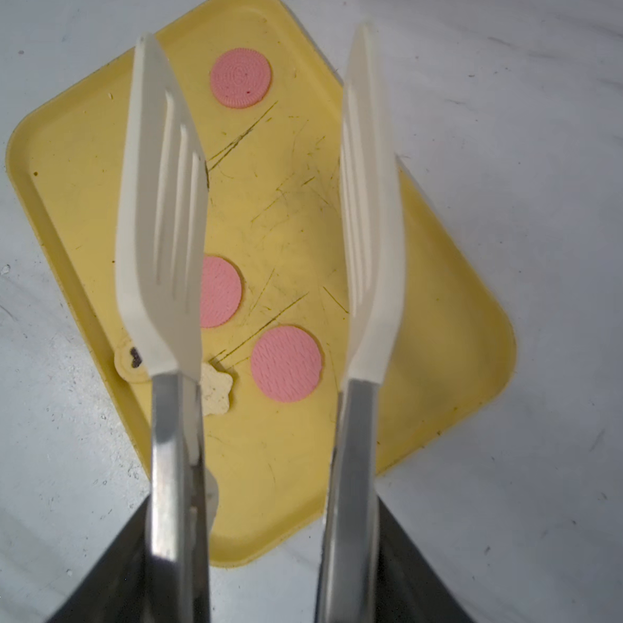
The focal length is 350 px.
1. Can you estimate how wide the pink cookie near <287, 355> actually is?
43 mm
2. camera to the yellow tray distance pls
243 mm
